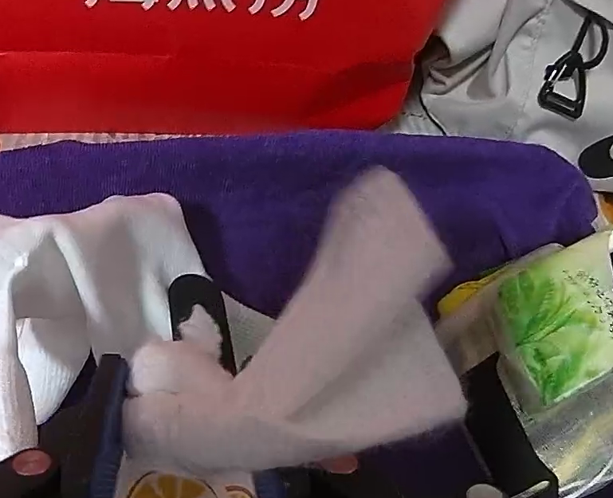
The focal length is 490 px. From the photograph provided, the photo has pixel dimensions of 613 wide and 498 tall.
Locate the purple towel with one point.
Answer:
(272, 186)

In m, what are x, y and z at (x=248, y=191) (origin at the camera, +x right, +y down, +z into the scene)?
(-0.025, -0.025, 0.213)

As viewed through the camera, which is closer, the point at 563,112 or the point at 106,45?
the point at 106,45

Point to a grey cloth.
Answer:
[335,330]

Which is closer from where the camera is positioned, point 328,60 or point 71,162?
point 71,162

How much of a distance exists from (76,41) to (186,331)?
0.13 m

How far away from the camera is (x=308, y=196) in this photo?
228 mm

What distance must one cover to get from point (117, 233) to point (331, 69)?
0.441 feet

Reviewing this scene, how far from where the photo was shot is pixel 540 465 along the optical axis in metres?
0.17

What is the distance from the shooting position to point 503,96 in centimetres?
26.5

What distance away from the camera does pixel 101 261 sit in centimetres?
12.8

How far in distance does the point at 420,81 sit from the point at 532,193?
4.22 inches

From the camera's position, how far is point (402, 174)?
243 millimetres

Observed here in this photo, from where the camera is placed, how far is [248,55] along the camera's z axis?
204mm

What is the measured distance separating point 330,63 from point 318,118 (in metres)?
0.03

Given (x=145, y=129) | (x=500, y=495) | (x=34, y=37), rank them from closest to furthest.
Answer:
(x=500, y=495) < (x=34, y=37) < (x=145, y=129)

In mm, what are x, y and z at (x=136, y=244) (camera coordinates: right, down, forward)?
(-52, -1, 146)

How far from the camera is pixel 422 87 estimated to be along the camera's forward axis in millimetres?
310

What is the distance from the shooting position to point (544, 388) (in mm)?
165
